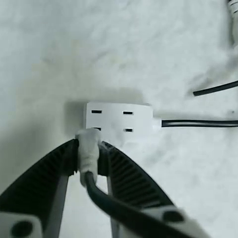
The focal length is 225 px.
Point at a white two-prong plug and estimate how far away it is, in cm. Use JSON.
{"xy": [88, 144], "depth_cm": 12.8}
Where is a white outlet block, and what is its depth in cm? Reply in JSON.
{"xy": [118, 119], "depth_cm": 16.8}
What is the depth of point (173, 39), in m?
0.184
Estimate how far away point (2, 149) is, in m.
0.172
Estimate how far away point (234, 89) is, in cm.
18.1
